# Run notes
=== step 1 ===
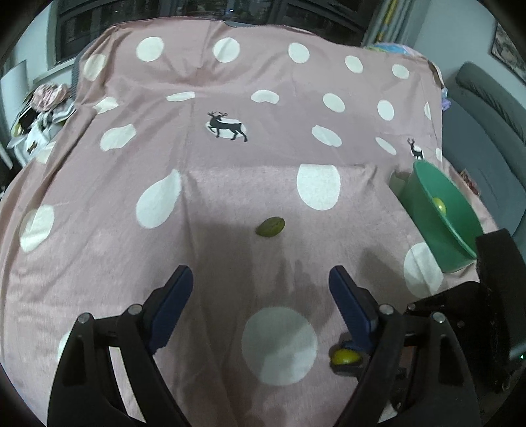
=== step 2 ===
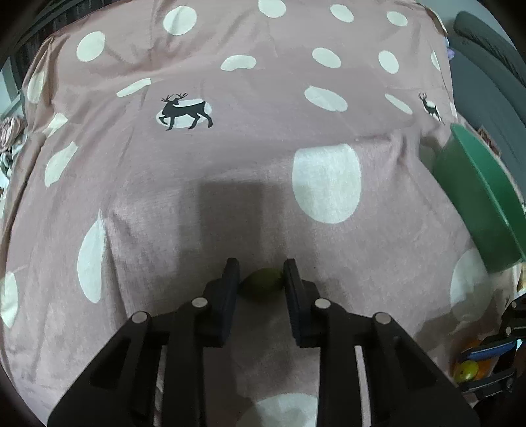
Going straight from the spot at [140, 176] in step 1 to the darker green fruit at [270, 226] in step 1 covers 0.168 metres.
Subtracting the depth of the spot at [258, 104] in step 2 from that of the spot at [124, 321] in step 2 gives -0.145 metres.
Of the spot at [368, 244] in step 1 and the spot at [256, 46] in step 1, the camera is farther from the spot at [256, 46] in step 1.
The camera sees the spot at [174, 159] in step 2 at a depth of 0.155 metres.
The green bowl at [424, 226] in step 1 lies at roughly 0.207 metres from the camera.
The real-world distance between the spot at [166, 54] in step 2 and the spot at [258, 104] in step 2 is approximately 0.253 metres.
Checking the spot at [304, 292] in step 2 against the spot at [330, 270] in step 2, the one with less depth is the spot at [304, 292] in step 2.
